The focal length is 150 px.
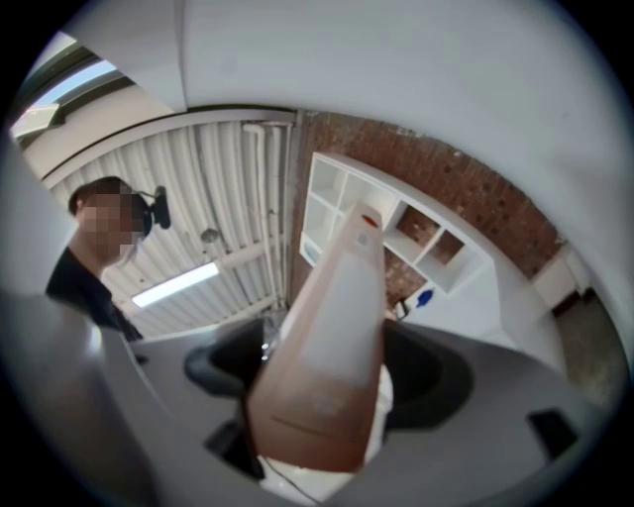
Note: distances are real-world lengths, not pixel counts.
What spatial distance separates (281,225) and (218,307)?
8.227 feet

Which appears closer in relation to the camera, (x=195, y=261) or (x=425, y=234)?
(x=425, y=234)

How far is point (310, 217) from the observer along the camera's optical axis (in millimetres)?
1333

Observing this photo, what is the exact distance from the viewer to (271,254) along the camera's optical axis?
7.787 ft

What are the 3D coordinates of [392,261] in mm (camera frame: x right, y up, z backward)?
(600, -103, -1158)

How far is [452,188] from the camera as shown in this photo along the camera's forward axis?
0.649 m

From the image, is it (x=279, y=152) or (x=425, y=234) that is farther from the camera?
(x=279, y=152)

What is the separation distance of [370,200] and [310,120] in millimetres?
1027

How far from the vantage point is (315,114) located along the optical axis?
111.3cm

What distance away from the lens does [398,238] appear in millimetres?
864

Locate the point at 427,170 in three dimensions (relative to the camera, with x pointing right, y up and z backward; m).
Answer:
(0.641, 0.471, -0.717)

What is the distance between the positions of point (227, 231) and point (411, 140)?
2.324m

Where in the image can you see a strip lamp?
(179, 281)

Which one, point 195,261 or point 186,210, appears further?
point 195,261

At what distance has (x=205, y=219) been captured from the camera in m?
1.607

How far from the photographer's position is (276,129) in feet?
3.763

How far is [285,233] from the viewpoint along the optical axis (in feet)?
7.383

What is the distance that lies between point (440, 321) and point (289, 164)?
1886 mm
